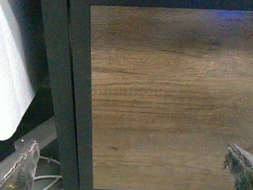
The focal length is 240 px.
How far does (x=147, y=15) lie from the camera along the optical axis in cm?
32.8

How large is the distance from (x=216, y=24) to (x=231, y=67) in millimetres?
75

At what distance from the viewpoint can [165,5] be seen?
0.32 metres

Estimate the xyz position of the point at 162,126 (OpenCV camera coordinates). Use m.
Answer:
(0.065, 0.058, 0.435)

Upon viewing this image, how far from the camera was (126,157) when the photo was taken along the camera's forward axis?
1.570 feet

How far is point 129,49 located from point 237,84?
18.6 cm

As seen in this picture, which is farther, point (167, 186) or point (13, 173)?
point (167, 186)

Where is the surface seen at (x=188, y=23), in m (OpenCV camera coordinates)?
(0.086, -0.099, 0.337)

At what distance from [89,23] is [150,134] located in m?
0.23

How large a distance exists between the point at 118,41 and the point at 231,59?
0.574 ft

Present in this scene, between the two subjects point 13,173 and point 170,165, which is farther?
point 170,165

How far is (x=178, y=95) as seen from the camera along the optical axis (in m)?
0.40

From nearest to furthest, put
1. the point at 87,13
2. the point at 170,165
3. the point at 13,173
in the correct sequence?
the point at 13,173, the point at 87,13, the point at 170,165

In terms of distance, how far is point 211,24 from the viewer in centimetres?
34.1

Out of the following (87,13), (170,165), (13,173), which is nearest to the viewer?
(13,173)

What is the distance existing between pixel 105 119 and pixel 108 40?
146 millimetres

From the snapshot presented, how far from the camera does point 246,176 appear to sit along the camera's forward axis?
3.53 inches

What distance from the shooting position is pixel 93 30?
1.097 feet

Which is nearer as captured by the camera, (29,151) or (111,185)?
(29,151)

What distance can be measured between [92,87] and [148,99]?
97mm

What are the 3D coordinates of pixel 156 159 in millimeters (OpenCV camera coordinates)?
(60, 132, 482)

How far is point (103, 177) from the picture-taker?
0.51m

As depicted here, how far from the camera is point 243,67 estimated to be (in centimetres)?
37.6
